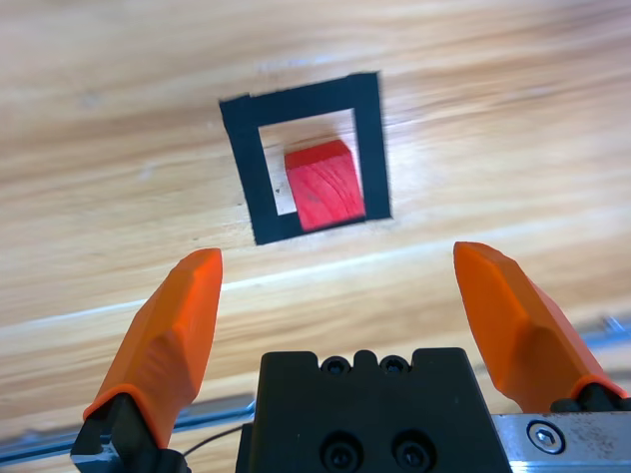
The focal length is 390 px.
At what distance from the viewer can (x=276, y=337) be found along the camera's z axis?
326 mm

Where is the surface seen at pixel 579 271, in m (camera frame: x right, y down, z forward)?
(0.222, 0.030, 0.327)

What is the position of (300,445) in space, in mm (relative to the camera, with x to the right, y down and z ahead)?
(-2, 34, 63)

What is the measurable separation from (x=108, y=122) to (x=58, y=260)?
0.365 feet

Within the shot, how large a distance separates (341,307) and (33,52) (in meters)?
0.265

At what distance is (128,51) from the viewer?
23.0cm

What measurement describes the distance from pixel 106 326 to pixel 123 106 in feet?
0.565

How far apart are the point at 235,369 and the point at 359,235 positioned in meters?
0.161

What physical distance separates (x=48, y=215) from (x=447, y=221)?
284 mm

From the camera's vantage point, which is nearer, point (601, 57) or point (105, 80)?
point (105, 80)

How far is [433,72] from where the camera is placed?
25.0 centimetres

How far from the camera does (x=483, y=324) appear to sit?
0.117 metres

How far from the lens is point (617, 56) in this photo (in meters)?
0.256

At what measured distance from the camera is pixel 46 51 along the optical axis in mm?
226

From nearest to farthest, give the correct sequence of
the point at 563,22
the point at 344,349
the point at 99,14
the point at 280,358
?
1. the point at 280,358
2. the point at 99,14
3. the point at 563,22
4. the point at 344,349

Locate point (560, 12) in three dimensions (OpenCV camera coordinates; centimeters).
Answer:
(15.2, -13.9, 24.2)

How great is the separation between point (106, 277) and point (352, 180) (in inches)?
7.77

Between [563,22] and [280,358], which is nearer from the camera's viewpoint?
[280,358]

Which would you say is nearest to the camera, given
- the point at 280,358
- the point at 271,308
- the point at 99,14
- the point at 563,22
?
the point at 280,358

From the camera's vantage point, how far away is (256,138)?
0.257 meters

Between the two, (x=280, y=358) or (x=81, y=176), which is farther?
(x=81, y=176)

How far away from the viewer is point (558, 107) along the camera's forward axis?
0.267 m

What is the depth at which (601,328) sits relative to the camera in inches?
13.82
